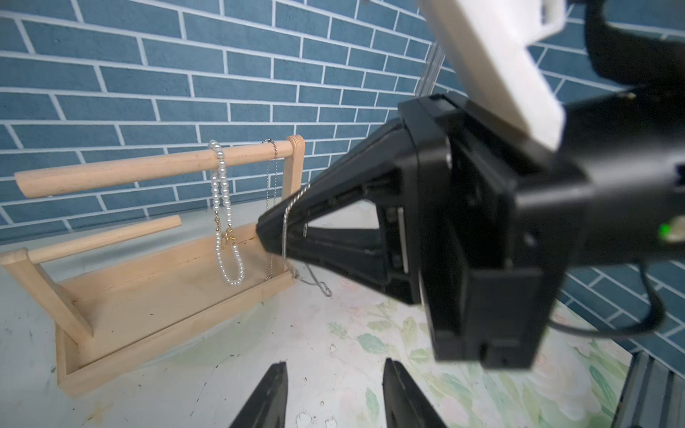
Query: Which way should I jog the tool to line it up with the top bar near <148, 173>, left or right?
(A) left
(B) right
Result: (A)
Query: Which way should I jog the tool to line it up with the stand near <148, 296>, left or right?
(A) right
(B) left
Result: (B)
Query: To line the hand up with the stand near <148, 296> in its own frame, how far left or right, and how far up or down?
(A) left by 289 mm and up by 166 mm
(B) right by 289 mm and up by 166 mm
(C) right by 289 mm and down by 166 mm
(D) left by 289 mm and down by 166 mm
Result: (D)
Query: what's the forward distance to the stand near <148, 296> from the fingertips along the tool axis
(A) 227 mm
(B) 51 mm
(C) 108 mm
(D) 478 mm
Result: (A)
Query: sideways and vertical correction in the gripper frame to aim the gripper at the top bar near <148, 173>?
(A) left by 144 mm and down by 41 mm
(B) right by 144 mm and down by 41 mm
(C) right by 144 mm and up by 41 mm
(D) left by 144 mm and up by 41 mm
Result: (D)
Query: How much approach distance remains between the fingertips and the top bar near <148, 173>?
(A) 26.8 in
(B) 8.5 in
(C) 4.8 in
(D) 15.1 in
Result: (C)
